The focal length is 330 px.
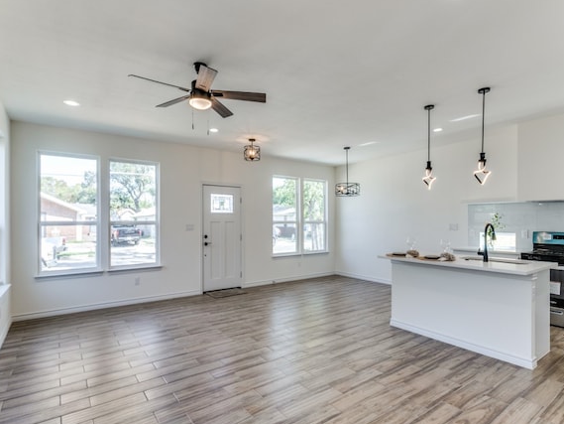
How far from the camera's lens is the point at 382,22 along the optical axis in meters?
2.29

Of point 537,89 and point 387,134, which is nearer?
point 537,89

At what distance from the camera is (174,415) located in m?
2.41

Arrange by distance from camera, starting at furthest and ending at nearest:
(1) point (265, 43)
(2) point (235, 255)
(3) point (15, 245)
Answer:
(2) point (235, 255)
(3) point (15, 245)
(1) point (265, 43)

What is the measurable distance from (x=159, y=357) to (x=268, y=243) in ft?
13.3

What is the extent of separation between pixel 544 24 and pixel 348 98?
6.07 feet

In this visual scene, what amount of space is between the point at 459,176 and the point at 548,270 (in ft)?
8.93

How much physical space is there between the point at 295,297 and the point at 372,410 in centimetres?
360

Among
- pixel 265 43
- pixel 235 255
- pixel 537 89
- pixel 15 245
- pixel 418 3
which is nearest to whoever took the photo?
pixel 418 3

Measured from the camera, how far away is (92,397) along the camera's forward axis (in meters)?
2.68

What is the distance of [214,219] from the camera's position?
21.6 ft

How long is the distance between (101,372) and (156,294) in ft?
9.16

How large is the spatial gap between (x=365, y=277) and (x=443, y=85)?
5039mm

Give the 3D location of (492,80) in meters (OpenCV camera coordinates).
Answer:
(2.10, -1.30, 3.21)

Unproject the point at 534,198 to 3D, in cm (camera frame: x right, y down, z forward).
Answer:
(353, -19, 446)

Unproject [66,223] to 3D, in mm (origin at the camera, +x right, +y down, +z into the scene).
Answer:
(-3303, 185, 5170)

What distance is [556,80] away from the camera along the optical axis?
10.5 feet

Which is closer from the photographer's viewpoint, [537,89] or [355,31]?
[355,31]

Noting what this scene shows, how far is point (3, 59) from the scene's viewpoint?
2.92m

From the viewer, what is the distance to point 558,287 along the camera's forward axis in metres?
4.16

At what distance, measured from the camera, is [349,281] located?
292 inches

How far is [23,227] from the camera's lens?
15.8 ft
